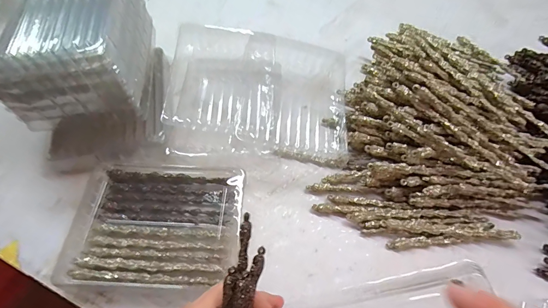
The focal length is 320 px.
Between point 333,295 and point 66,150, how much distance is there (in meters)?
0.34

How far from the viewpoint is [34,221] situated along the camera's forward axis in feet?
1.21

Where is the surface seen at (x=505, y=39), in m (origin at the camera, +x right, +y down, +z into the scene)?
(0.399, -0.197, 0.553)

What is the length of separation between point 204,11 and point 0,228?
430mm

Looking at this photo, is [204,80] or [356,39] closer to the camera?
[204,80]

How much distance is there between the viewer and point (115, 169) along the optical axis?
386mm

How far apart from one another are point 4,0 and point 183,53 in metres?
0.21

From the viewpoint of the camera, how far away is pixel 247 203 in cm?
38.3

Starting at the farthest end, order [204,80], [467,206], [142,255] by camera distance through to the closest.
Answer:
[204,80], [467,206], [142,255]

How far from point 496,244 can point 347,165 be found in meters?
0.19

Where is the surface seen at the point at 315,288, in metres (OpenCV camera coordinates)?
(0.044, 0.142, 0.339)

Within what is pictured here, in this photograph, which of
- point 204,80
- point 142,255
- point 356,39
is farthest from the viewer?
point 356,39

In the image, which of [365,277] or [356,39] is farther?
[356,39]

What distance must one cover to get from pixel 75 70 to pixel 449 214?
0.44m

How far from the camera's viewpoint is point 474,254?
0.36m

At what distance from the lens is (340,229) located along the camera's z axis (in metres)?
0.37

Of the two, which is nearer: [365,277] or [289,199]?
[365,277]

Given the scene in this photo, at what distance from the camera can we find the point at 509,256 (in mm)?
362

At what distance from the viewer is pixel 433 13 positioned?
1.935ft

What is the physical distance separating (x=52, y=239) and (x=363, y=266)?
0.35 m

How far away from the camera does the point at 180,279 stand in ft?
1.06

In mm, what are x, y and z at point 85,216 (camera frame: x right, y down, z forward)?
(-200, 66, 339)

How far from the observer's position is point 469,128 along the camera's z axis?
356 millimetres
